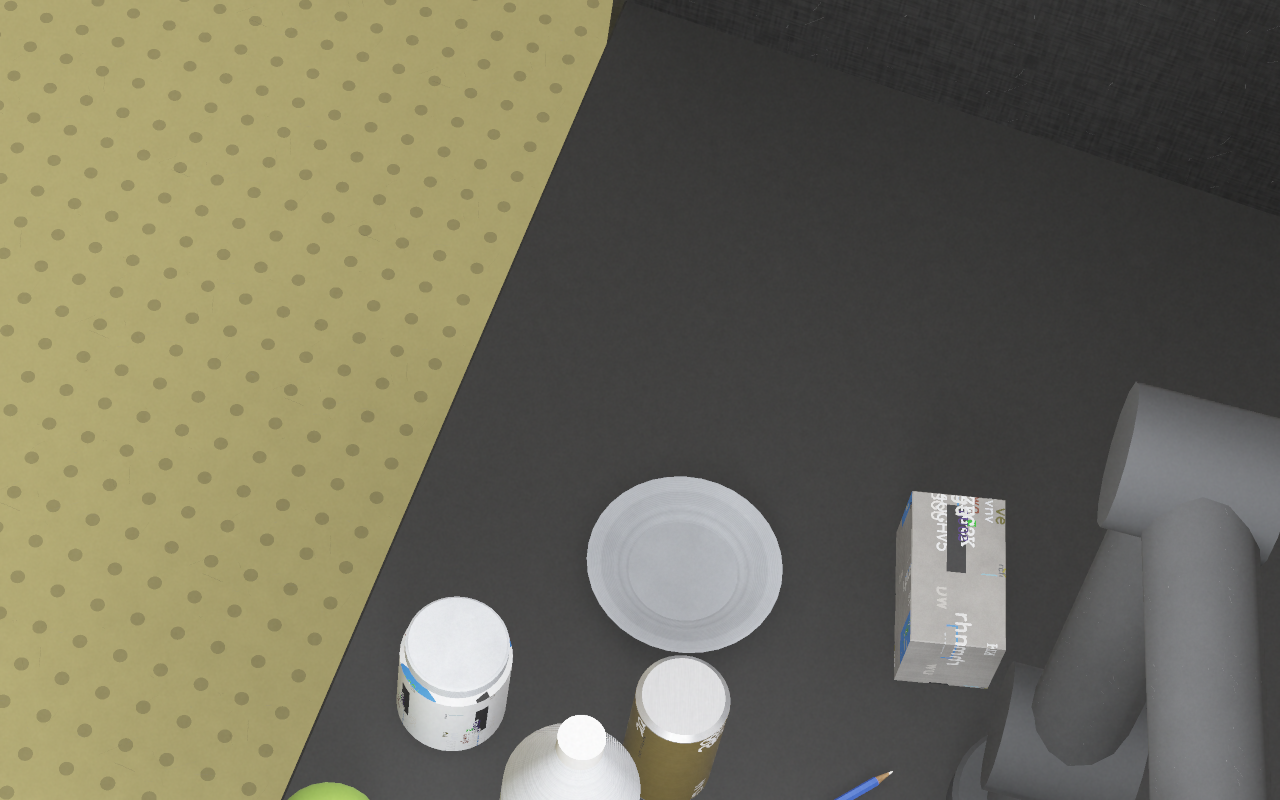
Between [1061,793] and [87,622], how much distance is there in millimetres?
1156

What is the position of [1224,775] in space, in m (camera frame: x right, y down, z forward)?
(0.330, 0.212, 1.675)

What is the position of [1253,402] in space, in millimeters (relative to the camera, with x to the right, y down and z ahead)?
(487, 2, 2357)

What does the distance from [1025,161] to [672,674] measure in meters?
0.628

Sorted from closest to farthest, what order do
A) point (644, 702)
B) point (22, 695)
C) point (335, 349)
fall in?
1. point (644, 702)
2. point (22, 695)
3. point (335, 349)

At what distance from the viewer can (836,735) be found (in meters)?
2.178

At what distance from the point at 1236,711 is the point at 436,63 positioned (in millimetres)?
1695

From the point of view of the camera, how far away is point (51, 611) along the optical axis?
9.299 ft

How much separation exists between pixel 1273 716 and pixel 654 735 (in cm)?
49.8

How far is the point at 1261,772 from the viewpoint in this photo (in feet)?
5.532

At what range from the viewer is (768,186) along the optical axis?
2.414m

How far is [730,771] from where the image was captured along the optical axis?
2.155 metres

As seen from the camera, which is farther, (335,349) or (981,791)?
(335,349)

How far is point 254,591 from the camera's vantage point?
2.866m

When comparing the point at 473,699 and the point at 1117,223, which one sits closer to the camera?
the point at 473,699

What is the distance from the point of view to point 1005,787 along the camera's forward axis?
2.018m

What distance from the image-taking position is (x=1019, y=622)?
2.239m

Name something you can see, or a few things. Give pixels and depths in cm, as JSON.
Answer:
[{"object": "can", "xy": [676, 726], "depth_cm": 203.6}, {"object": "jar", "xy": [454, 674], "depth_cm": 205.7}]
